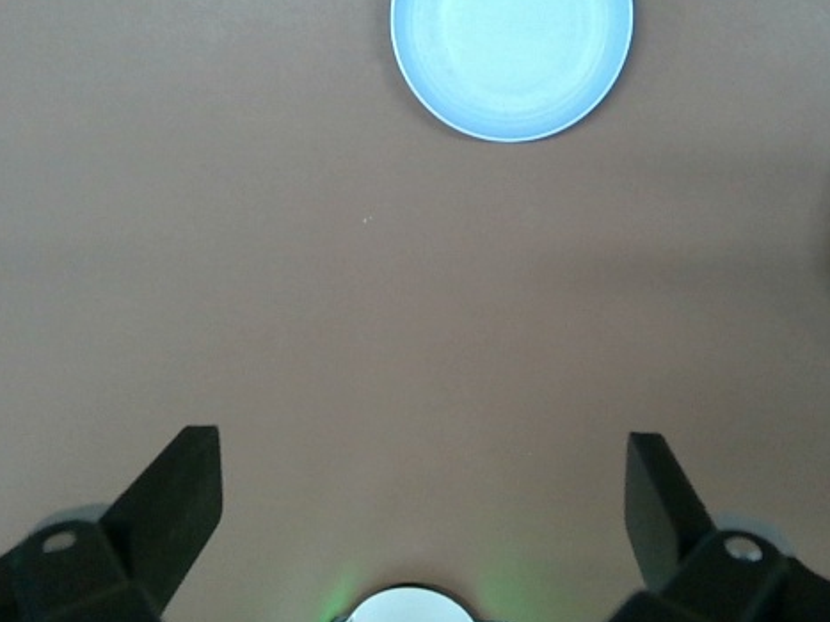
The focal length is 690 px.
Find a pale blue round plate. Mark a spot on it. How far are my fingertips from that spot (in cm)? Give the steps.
Where the fingertips would meet: at (424, 472), depth ≈ 16.4 cm
Pale blue round plate: at (510, 0), depth ≈ 58.0 cm
Ahead = object depth − fingertip depth = 58.0 − 16.4 = 41.6 cm
Right of the fingertips ≈ 4.7 cm
Down from the fingertips ≈ -24.0 cm
Distance = √(ahead² + right² + down²) = √(41.6² + 4.7² + (-24.0)²) = 48.3 cm
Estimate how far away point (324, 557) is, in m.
0.713
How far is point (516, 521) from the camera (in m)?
0.693
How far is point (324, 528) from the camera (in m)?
0.706
